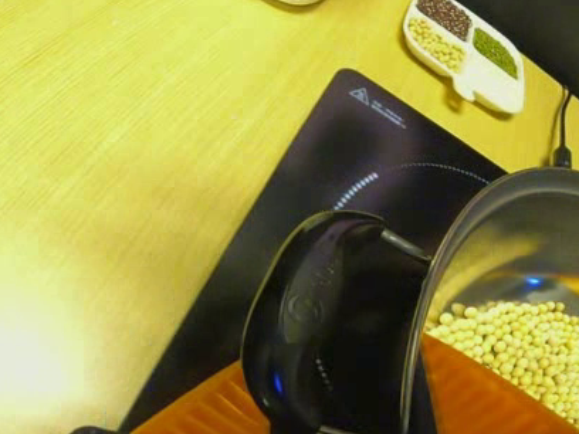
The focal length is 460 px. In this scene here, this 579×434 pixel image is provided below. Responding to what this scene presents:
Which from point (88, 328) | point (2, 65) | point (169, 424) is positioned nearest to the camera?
point (169, 424)

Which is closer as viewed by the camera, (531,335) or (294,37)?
(531,335)

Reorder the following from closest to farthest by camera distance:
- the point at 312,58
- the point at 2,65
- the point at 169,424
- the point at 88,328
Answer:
the point at 169,424 → the point at 88,328 → the point at 2,65 → the point at 312,58

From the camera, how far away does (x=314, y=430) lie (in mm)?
102

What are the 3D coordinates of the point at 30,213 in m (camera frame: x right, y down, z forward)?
(-0.128, 0.004, 0.198)

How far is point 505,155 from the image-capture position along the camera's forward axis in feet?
1.199

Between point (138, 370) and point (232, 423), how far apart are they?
0.362 feet

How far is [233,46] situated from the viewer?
0.971 feet

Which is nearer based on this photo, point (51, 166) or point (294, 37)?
point (51, 166)

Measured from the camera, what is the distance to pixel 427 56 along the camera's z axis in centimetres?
36.5

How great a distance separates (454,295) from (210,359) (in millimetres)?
116

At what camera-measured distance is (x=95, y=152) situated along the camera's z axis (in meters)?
0.225

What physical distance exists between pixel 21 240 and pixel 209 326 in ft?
0.339

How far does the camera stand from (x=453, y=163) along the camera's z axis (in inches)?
10.14

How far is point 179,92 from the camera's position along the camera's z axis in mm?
262

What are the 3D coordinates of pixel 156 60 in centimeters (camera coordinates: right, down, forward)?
(-8.8, -10.9, 26.5)

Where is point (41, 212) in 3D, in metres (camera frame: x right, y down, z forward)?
(-0.123, 0.003, 0.201)

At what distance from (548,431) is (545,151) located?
398 millimetres

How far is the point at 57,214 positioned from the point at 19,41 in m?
0.132

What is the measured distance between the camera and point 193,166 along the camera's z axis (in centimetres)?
24.5

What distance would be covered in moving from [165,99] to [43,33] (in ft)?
0.328

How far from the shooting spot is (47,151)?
214 millimetres

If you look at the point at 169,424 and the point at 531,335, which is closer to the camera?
the point at 169,424
